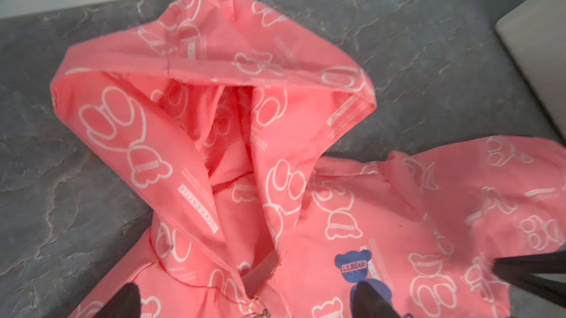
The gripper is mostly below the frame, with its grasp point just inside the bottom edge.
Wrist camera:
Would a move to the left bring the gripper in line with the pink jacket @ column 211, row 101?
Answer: yes
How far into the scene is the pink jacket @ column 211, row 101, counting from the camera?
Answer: 9.6 inches
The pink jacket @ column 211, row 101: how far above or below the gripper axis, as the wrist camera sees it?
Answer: 0.2 inches up
